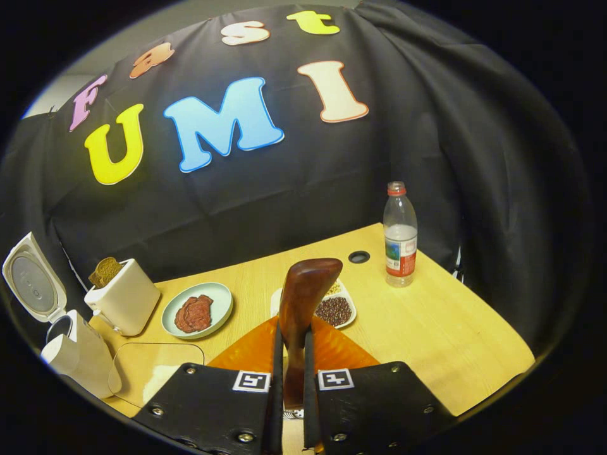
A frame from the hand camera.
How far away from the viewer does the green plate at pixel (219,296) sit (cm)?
45.0 centimetres.

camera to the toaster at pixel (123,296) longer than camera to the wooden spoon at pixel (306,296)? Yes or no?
Yes.

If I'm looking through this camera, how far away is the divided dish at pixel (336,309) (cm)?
33.3 centimetres.

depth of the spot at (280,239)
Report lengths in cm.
71.7 centimetres.

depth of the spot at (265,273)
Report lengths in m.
0.533 metres.

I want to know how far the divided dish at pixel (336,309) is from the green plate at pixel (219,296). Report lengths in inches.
11.6 inches.

